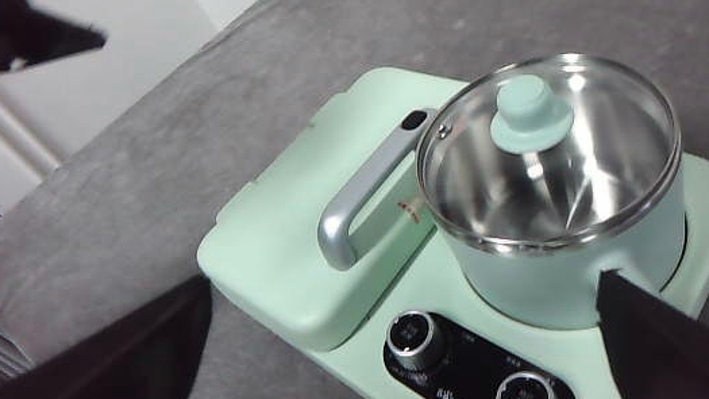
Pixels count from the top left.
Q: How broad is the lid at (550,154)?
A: 15.2 centimeters.
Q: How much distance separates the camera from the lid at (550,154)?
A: 35.1 centimeters.
